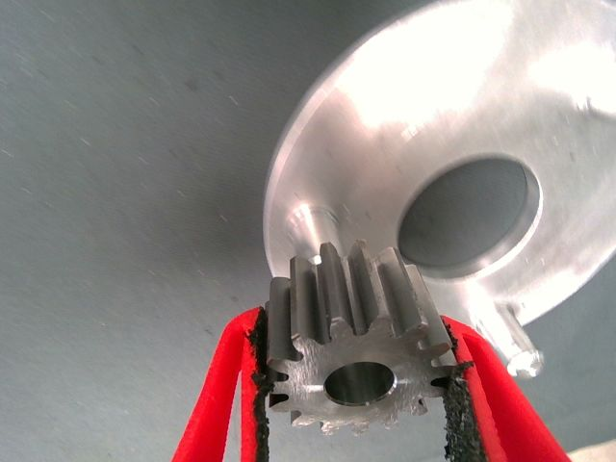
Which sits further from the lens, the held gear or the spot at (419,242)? spot at (419,242)
